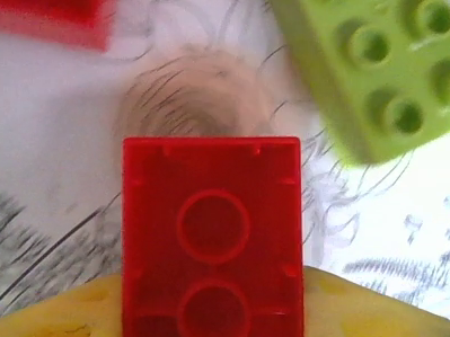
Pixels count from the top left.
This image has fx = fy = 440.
As far as I can tell, the lime lego @ column 369, row 15 is 4 inches from the camera.
Pointing the TCP at the red lego @ column 211, row 291 means moving it in the image up.
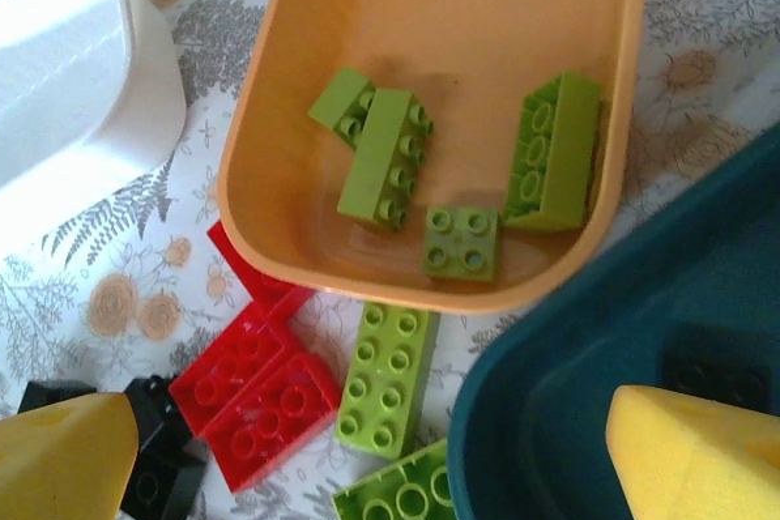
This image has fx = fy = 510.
As far as I can tell, the orange tub @ column 271, row 118 is 10 inches from the camera.
Pointing the TCP at the orange tub @ column 271, row 118 means moving it in the image up.
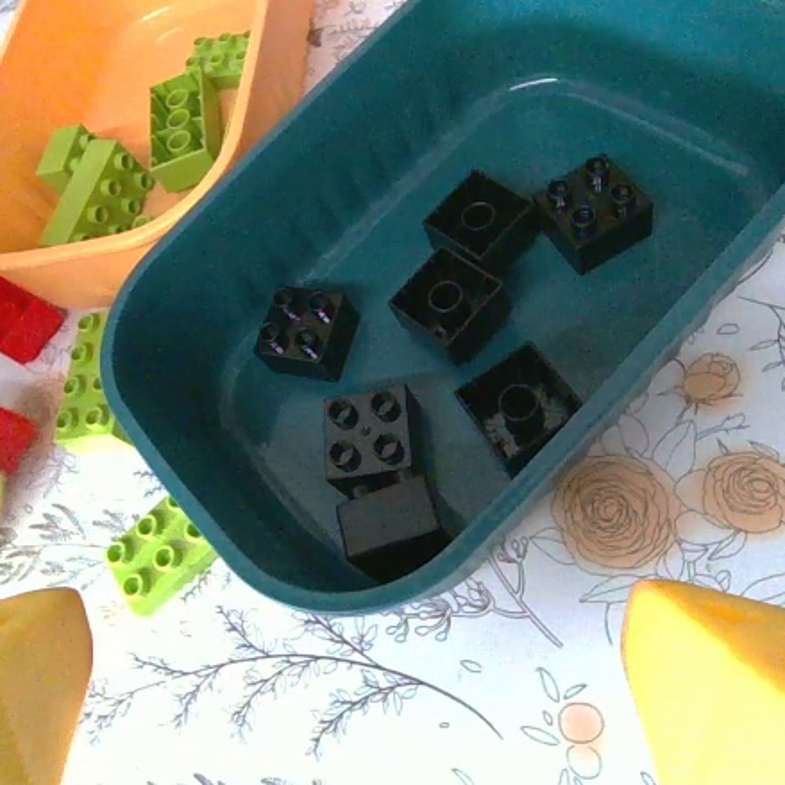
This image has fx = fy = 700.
As far as I can tell, the teal tub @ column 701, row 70 is 10 inches from the camera.
Pointing the TCP at the teal tub means moving it in the image up.
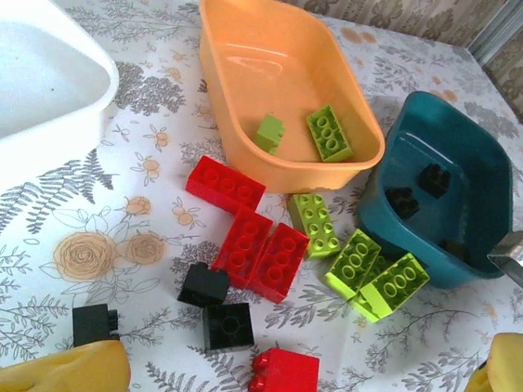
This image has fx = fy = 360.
As far as I can tell, the orange tub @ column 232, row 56 is 17 inches from the camera.
Pointing the TCP at the orange tub means moving it in the image up.
